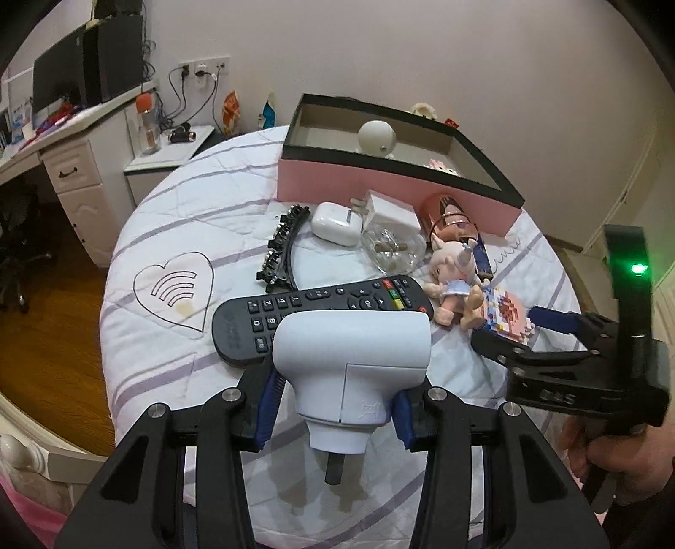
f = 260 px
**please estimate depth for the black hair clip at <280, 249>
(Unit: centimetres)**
About 19.1 cm.

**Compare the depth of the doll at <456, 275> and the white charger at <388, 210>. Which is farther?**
The white charger.

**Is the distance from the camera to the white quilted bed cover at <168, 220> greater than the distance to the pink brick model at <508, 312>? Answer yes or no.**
Yes.

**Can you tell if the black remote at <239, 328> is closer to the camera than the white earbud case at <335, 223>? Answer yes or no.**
Yes.

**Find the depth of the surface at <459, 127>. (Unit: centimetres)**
About 106.8 cm.

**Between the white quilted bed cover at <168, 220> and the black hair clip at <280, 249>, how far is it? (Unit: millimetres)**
About 113 mm.

